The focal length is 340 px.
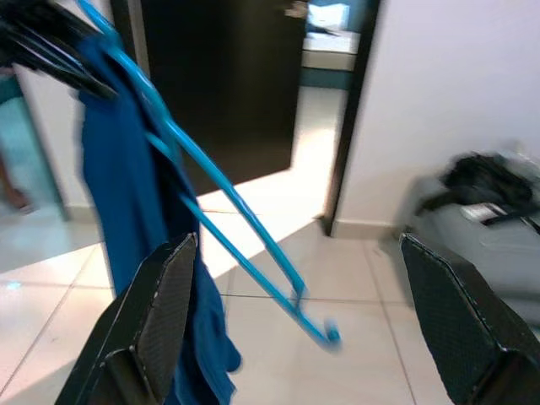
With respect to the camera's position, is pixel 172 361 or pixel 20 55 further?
pixel 20 55

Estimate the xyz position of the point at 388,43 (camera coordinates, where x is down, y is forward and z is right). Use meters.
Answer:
(-0.447, 0.984, 0.344)

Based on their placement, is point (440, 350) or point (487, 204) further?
point (487, 204)

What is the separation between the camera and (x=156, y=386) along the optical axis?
75mm

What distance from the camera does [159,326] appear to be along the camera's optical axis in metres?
0.076

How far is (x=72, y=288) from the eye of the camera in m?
1.103

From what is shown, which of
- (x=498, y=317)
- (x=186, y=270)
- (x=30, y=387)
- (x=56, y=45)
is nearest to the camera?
(x=498, y=317)

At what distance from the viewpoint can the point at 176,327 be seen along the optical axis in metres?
0.086

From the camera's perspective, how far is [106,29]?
0.183 metres

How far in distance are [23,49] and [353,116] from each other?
1.015 m

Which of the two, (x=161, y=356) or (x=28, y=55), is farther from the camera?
(x=28, y=55)

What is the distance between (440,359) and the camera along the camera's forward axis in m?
0.086

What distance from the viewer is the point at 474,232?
919 millimetres

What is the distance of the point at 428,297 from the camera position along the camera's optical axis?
0.091 m

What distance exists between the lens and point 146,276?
8.2 cm

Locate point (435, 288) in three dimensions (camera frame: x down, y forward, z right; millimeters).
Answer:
(24, 87, 43)

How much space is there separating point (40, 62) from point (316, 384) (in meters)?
0.944

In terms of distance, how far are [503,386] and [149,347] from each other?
7.4 cm

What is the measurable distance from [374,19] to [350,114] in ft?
0.917

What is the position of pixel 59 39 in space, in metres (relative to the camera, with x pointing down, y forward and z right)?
(-0.091, 0.195, -0.121)

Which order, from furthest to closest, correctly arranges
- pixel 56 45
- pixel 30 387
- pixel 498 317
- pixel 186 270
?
pixel 30 387 → pixel 56 45 → pixel 186 270 → pixel 498 317

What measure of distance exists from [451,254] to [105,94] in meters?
0.178

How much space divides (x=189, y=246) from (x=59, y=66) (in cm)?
15.0
